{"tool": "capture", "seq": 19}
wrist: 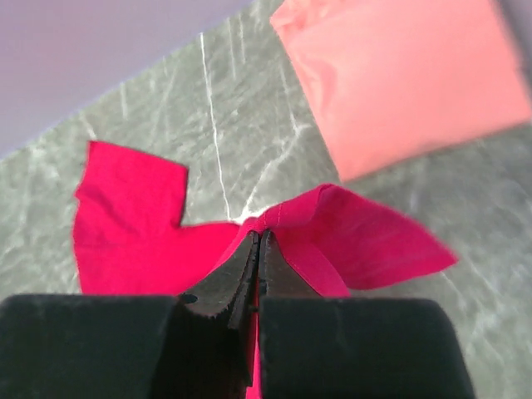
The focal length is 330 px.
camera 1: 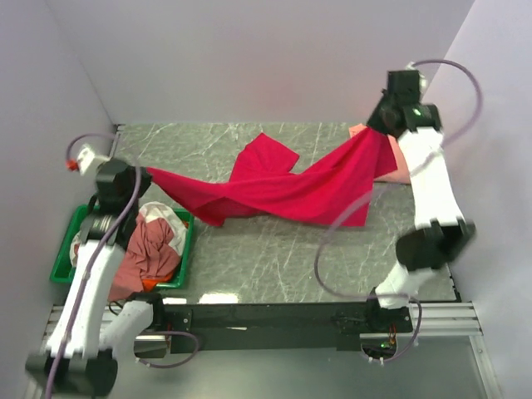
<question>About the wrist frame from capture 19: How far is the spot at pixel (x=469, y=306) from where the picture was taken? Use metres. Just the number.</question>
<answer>0.396</answer>
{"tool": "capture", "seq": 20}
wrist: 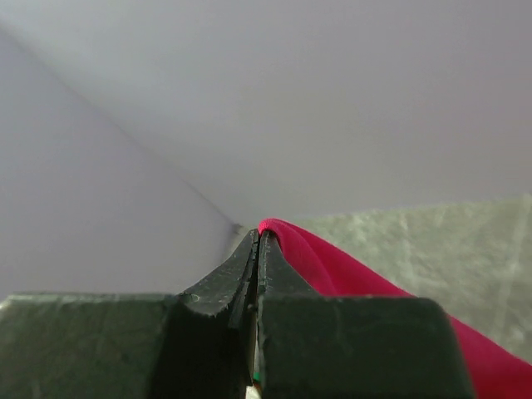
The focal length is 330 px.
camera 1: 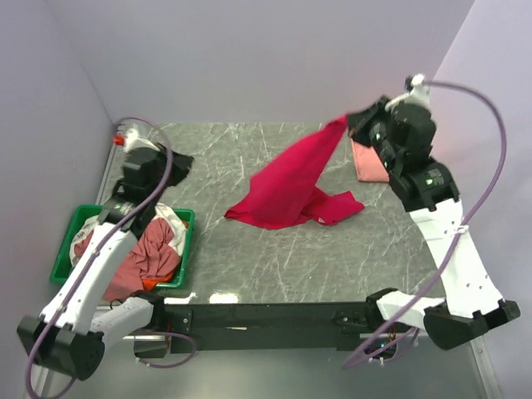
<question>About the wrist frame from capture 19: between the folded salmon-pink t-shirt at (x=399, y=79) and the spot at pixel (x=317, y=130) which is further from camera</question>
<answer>spot at pixel (x=317, y=130)</answer>
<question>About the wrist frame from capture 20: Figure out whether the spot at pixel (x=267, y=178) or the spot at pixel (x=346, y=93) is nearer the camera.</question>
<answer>spot at pixel (x=346, y=93)</answer>
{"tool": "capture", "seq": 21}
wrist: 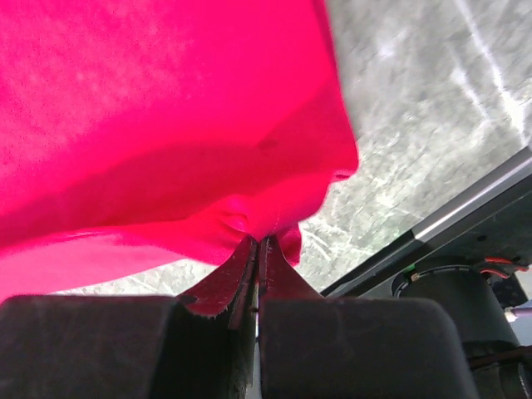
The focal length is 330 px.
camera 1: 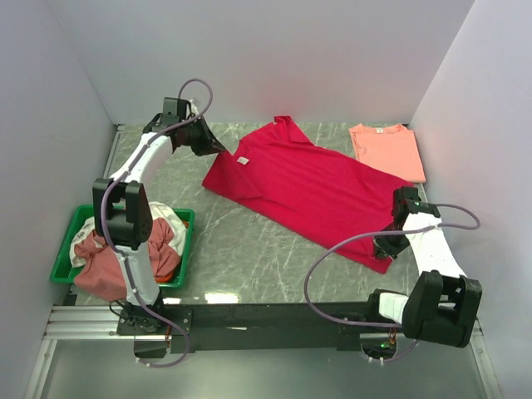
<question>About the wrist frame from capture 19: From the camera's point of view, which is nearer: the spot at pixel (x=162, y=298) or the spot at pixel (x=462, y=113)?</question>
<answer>spot at pixel (x=162, y=298)</answer>
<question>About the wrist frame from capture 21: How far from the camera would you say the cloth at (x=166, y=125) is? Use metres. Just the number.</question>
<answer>0.163</answer>
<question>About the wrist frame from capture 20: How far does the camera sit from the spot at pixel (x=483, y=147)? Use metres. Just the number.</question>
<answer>0.575</answer>
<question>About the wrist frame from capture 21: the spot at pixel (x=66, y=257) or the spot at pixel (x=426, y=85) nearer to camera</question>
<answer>spot at pixel (x=426, y=85)</answer>
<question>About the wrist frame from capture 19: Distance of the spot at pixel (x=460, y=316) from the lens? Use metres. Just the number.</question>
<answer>0.399</answer>
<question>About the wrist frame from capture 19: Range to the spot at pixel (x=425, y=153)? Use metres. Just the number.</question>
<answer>0.390</answer>
